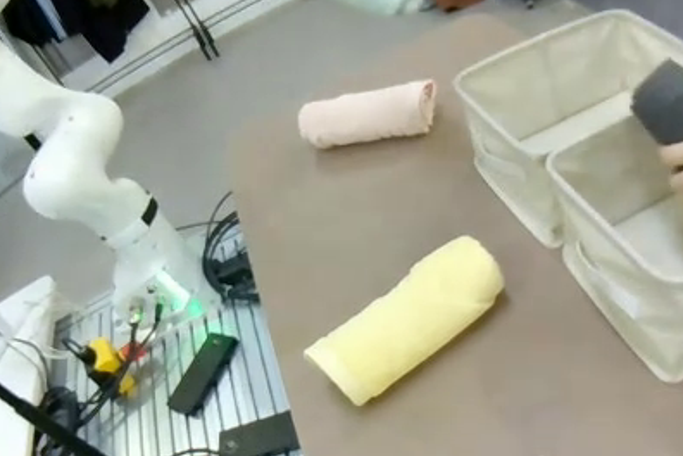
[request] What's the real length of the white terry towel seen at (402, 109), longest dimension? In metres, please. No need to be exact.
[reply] ~0.22 m
